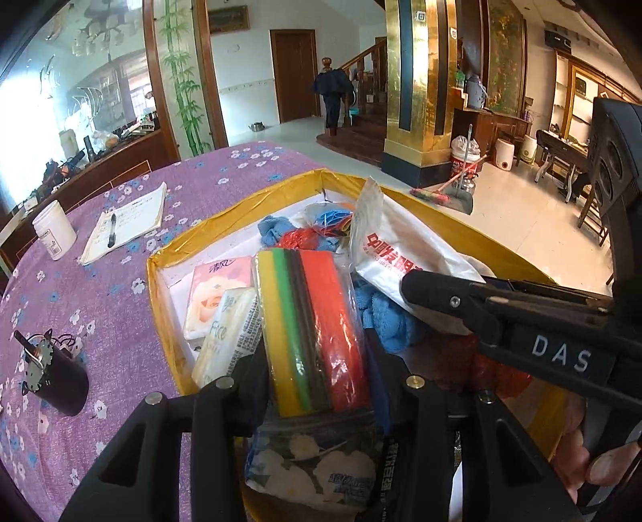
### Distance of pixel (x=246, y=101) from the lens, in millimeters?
3539

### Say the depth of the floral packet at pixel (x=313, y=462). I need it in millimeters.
77

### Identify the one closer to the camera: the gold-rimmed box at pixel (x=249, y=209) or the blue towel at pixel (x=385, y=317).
blue towel

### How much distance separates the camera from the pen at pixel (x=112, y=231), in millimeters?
323

